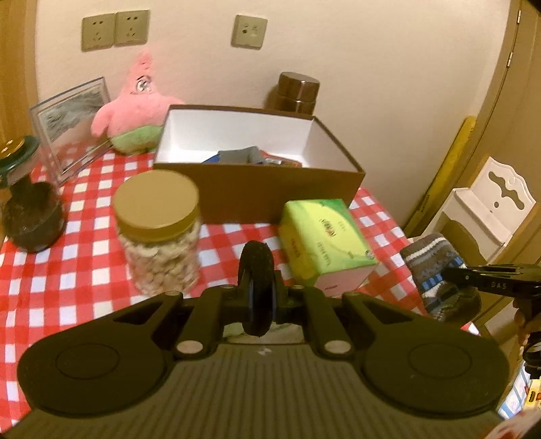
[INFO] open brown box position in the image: (x=257, y=192)
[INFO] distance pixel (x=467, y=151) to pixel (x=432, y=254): 145.1 centimeters.
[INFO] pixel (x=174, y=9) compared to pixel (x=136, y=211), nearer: Pixel (x=136, y=211).
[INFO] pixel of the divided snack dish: Not visible.
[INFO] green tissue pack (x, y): (x=324, y=243)
